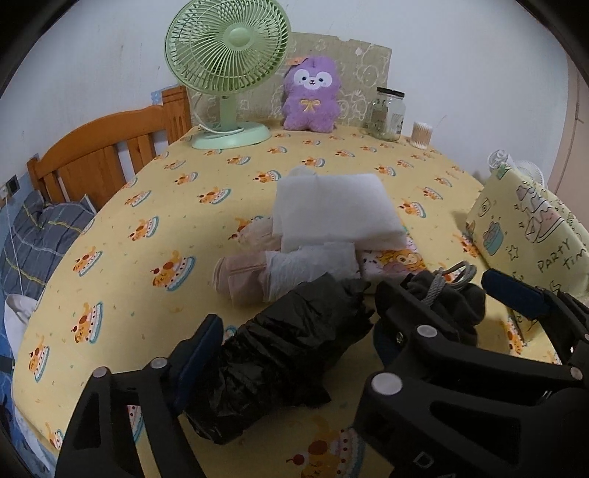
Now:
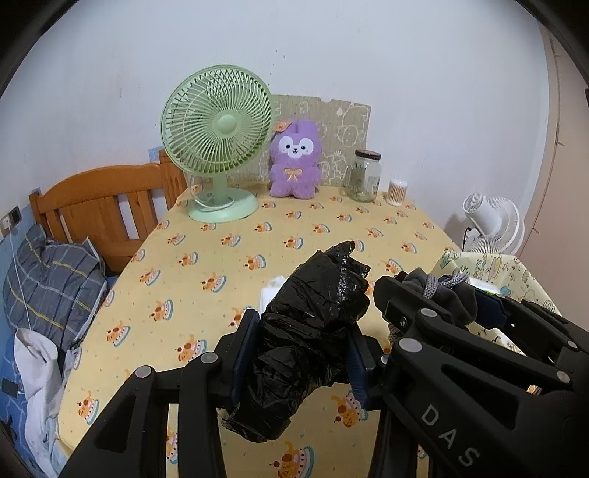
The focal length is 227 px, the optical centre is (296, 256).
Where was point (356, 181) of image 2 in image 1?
[377, 119]
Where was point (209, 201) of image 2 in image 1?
[215, 129]
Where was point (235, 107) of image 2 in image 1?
[248, 22]
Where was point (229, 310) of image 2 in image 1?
[231, 221]
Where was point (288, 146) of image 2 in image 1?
[304, 78]
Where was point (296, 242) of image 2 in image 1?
[317, 162]
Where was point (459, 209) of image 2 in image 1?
[483, 166]
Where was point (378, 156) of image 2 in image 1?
[402, 94]
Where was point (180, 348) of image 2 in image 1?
[158, 269]
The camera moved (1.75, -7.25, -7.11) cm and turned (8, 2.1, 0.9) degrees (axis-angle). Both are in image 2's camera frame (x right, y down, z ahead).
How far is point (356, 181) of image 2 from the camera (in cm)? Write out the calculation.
In image 1: (377, 119)
Lens distortion: too large to triangulate
Depth by eye: about 57.7 cm
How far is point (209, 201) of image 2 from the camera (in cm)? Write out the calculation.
In image 1: (215, 129)
Lens distortion: too large to triangulate
Depth by eye: about 48.0 cm
